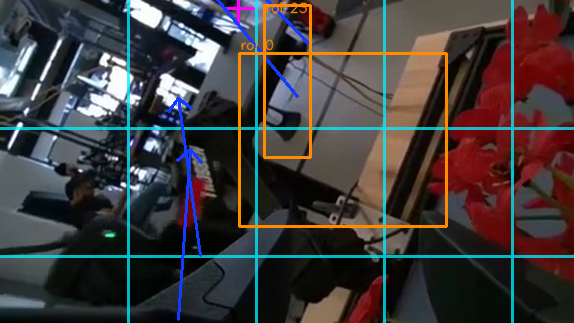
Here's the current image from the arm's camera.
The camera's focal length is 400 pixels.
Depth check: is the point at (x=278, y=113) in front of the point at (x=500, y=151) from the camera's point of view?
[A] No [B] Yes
[A]

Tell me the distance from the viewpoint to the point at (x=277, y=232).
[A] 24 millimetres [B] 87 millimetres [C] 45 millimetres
[B]

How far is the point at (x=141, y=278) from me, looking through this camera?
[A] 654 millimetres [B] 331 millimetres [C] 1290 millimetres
[B]

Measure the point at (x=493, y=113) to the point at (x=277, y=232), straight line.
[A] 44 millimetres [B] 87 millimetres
[B]

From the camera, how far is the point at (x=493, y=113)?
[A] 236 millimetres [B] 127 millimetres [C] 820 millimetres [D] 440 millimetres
[B]

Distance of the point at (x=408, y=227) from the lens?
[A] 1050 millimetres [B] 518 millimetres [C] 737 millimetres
[B]

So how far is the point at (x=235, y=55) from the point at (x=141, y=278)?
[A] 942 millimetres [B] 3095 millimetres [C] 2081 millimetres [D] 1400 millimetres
[A]

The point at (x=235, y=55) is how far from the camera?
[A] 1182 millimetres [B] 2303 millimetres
[A]

